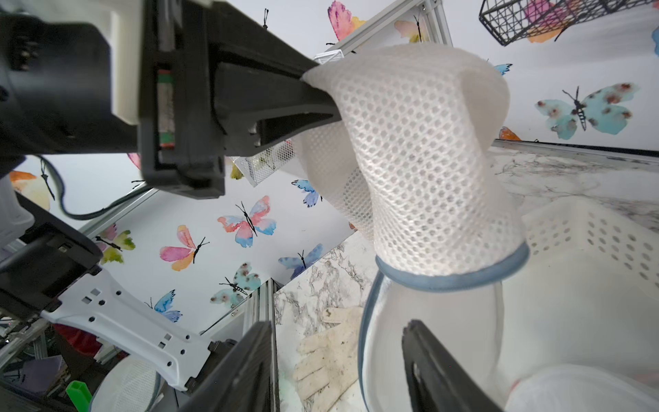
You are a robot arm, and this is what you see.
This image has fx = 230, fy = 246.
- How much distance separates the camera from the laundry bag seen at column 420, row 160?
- Its depth is about 8.5 centimeters.
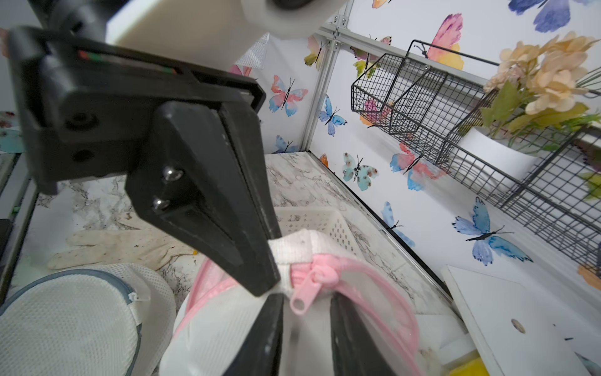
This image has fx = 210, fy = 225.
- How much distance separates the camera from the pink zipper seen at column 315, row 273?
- Its depth is about 8.5 centimeters.
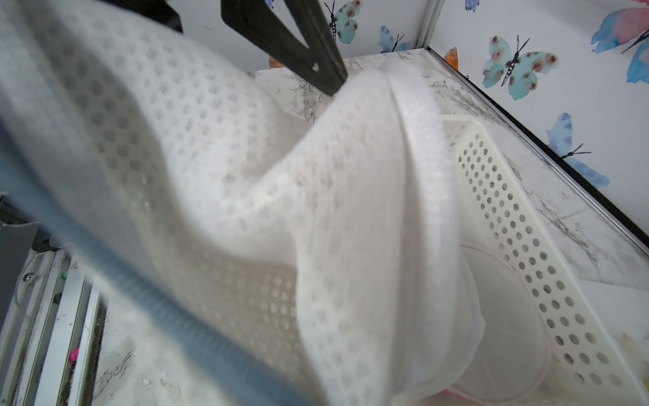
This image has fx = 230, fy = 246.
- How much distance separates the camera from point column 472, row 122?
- Its depth is about 34.5 centimeters.
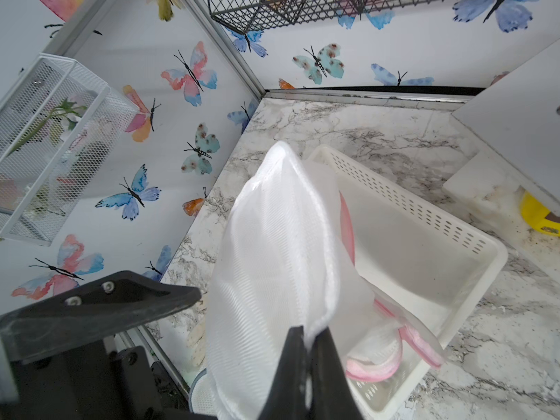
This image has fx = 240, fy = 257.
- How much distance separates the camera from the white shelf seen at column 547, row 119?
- Its depth is about 21.7 centimeters.
